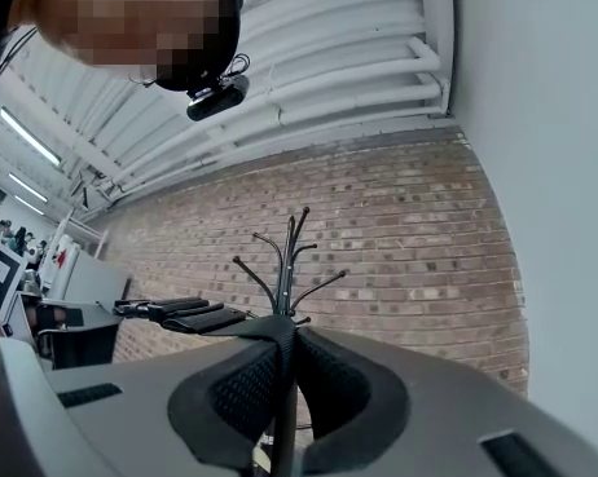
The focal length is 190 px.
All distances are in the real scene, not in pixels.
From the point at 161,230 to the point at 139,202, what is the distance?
1.084 meters

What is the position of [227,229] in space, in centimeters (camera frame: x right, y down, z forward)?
(-48.3, -5.9, 126.0)

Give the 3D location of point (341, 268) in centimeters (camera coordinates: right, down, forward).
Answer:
(19.5, 13.9, 89.0)

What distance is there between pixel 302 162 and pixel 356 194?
1.609 ft

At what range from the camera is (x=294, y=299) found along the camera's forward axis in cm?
90.2

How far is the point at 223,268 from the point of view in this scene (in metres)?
1.129

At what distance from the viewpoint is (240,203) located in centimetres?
132.4

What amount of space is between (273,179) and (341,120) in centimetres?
59.5

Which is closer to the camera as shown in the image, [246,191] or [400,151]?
[400,151]

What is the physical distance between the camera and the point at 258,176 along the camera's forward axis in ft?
4.558

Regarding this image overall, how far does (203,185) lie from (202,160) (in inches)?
8.81

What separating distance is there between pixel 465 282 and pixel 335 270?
56.8cm

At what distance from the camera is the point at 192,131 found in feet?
4.051

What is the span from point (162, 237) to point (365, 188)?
5.541ft

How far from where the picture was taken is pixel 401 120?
3.768 feet

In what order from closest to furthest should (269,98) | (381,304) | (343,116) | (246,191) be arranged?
(381,304) → (269,98) → (343,116) → (246,191)

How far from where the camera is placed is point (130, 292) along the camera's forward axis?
139.9 cm

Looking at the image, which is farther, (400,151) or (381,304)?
(400,151)

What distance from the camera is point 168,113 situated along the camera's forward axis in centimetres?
145.5

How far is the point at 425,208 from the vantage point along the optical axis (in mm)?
858

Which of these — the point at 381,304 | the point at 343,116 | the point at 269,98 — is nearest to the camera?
the point at 381,304

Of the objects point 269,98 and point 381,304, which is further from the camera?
point 269,98

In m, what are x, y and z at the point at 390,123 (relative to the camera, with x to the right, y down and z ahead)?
(0.646, -0.802, 1.173)
